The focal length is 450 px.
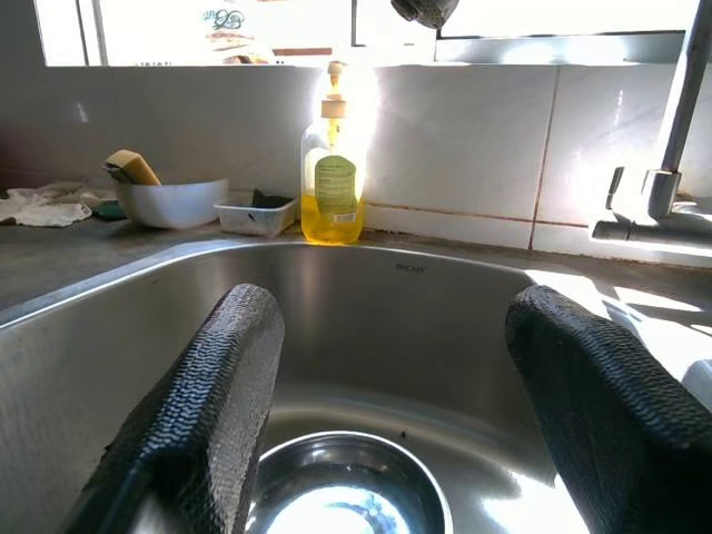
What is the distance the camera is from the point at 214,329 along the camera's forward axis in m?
0.076

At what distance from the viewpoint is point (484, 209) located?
0.493 meters

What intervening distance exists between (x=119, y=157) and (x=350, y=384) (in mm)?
368

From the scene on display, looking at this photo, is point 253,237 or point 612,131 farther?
point 253,237

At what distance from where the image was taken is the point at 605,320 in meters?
0.078

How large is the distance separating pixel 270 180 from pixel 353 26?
22.4 centimetres

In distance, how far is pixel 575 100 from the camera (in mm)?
436

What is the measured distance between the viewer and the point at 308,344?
19.76 inches

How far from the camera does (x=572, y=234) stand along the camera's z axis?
1.541 feet

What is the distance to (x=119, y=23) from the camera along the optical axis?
77.4cm

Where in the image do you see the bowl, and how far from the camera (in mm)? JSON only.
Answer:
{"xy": [346, 490], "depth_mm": 358}

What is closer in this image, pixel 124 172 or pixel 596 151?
pixel 596 151

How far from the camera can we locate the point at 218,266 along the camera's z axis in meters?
0.461

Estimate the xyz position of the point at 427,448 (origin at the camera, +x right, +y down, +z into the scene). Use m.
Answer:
(0.071, 0.194, 0.458)

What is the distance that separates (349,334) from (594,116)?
0.330 metres

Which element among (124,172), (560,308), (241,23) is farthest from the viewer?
(241,23)

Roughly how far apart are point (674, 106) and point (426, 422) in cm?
35.7

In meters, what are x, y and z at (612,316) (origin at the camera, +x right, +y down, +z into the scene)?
(0.199, 0.046, 0.354)
